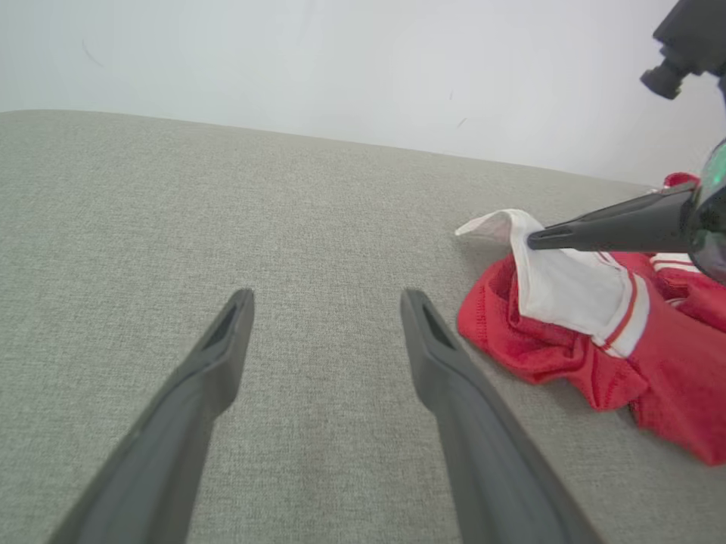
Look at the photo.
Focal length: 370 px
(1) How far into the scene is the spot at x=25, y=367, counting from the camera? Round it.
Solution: About 16 cm.
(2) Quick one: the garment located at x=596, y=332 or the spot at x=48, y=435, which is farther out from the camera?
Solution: The garment located at x=596, y=332 is more distant.
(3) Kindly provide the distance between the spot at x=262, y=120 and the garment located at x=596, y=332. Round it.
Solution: Somewhere around 52 cm.
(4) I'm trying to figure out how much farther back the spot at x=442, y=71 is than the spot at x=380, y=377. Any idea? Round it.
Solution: Just about 37 cm.
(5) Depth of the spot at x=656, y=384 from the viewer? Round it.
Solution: Roughly 21 cm.
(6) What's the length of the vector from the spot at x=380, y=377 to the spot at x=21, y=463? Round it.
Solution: Straight line: 16 cm.
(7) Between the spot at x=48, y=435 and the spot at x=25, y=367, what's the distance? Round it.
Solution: 4 cm or so.
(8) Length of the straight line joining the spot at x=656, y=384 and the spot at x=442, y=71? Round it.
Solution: It comes to 51 cm.
